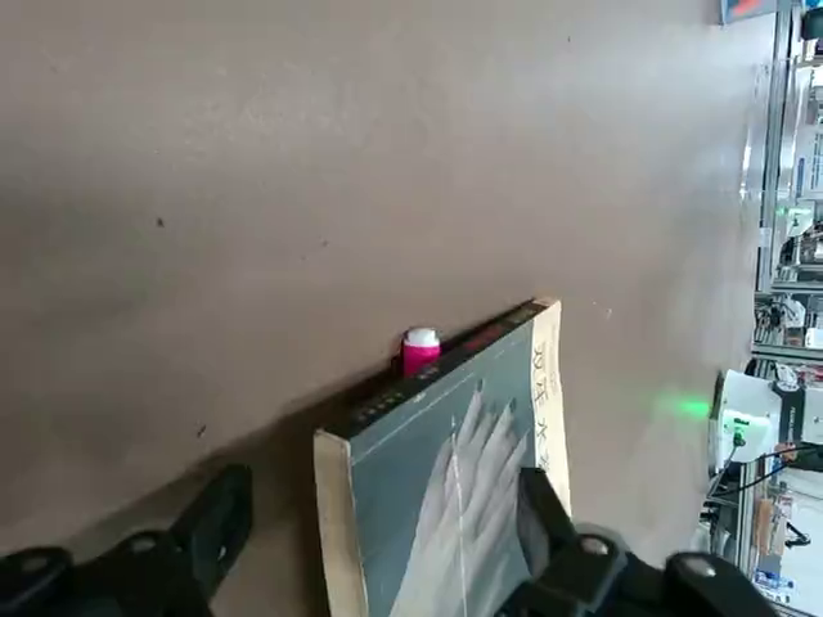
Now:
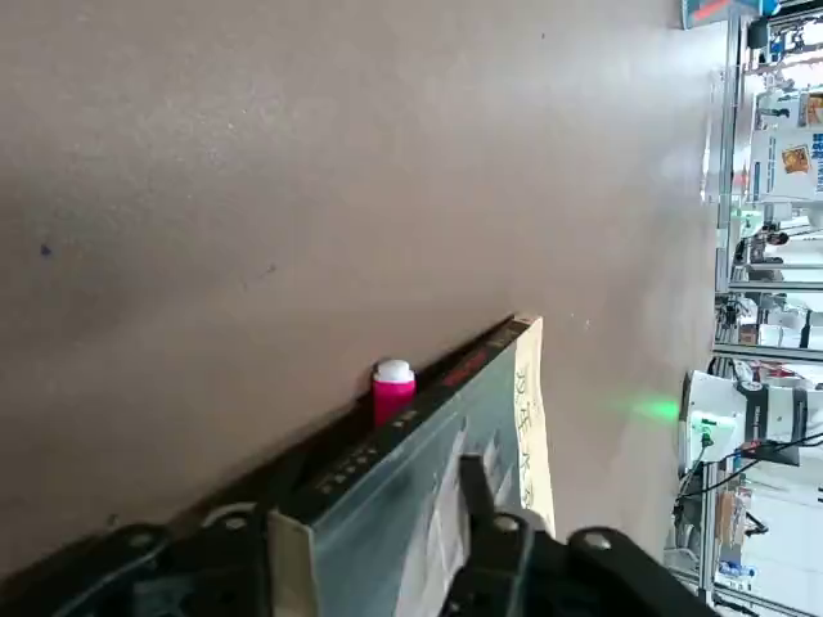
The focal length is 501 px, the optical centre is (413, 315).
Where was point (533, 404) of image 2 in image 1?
[549, 380]
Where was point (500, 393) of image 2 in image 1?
[517, 365]
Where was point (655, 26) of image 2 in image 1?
[692, 24]
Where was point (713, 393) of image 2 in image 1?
[747, 393]
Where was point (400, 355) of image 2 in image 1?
[428, 325]
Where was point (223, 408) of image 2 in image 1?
[281, 353]
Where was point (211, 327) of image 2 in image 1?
[274, 286]
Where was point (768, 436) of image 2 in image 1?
[803, 438]
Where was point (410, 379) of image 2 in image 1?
[435, 345]
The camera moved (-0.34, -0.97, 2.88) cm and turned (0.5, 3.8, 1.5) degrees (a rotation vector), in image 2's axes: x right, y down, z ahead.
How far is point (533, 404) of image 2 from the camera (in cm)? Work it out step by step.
In image 1: (549, 380)
Lens distortion: small
Corrected for the turn = (549, 380) rotated by (-0.5, -3.8, -1.5) degrees = (516, 380)
Shift in y = 380 - 404 = -24 px
Pixels from centre = 380 - 315 = 65 px
Depth = (focal length * move down - pixels from centre * move ahead) / shift = (501 * (-0.97) - 65 * 2.88) / (-24) = (-485.97 - 187.2) / (-24) = -673.17 / (-24) = 28.0 cm
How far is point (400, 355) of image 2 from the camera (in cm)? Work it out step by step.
In image 1: (428, 325)
Lens distortion: small
Corrected for the turn = (428, 325) rotated by (-0.5, -3.8, -1.5) degrees = (395, 329)
Shift in y = 329 - 355 = -26 px
Pixels from centre = 329 - 315 = 14 px
Depth = (focal length * move down - pixels from centre * move ahead) / shift = (501 * (-0.97) - 14 * 2.88) / (-26) = (-485.97 - 40.32) / (-26) = -526.29 / (-26) = 20.2 cm
